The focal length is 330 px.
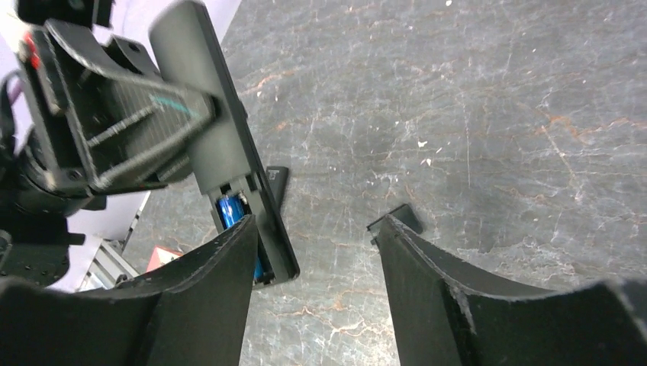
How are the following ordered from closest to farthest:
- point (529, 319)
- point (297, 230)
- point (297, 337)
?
1. point (529, 319)
2. point (297, 337)
3. point (297, 230)

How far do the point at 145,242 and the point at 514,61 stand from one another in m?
0.653

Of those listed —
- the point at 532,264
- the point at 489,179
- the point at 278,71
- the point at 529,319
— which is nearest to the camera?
the point at 529,319

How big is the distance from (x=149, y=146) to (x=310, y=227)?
0.284m

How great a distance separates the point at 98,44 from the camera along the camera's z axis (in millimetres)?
196

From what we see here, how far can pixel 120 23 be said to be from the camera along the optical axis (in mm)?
613

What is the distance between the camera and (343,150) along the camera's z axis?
44.9 centimetres

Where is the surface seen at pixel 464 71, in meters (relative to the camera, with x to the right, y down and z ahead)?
(0.171, -0.136, 0.394)

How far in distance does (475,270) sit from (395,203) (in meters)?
0.307

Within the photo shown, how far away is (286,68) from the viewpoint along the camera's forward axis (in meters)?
0.562

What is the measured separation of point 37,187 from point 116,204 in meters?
0.537

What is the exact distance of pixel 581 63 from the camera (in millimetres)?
332

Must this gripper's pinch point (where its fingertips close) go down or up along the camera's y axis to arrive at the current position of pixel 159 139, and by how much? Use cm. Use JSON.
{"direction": "up", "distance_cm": 4.0}

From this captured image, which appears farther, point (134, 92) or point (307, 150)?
point (307, 150)

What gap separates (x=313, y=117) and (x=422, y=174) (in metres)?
0.192

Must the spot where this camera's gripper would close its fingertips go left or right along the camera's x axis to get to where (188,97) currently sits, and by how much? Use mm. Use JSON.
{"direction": "left", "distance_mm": 62}

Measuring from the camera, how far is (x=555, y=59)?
0.345 m

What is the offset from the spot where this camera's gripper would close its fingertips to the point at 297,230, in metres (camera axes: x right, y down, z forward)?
(-0.032, 0.047, 0.300)

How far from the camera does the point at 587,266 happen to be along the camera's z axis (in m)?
0.281

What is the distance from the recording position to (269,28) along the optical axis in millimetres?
620

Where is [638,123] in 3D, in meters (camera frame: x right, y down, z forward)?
(0.284, -0.054, 0.294)

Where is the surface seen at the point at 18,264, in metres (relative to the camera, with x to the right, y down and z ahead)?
(-0.224, 0.060, 0.242)

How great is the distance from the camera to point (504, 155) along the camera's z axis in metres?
0.343

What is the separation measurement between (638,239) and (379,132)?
0.270 metres

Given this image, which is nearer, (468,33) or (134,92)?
(134,92)

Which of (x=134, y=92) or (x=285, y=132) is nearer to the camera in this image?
(x=134, y=92)

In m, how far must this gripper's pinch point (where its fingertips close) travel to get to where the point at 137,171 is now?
0.105
